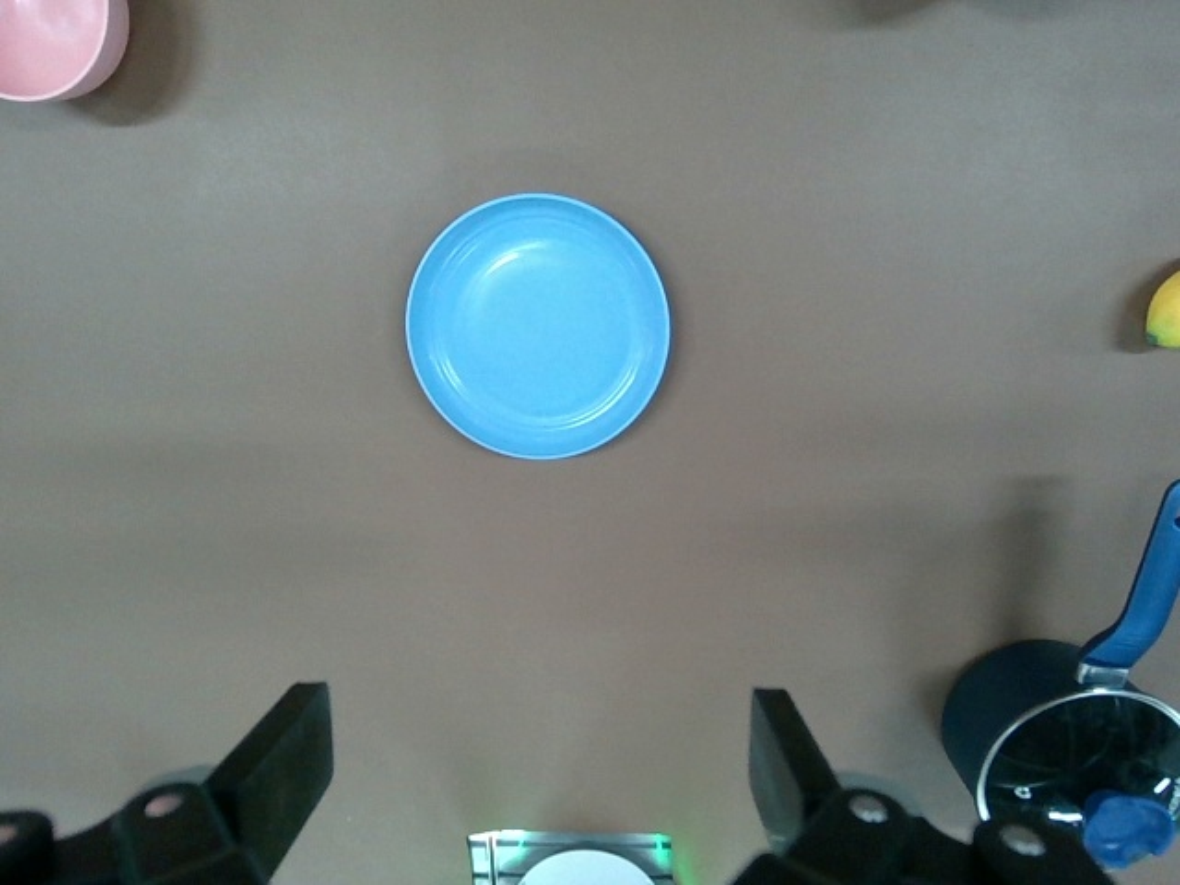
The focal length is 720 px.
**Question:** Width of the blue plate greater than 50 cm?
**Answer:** No

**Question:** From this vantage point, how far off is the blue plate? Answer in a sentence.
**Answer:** The distance from the camera to the blue plate is 55.0 cm.

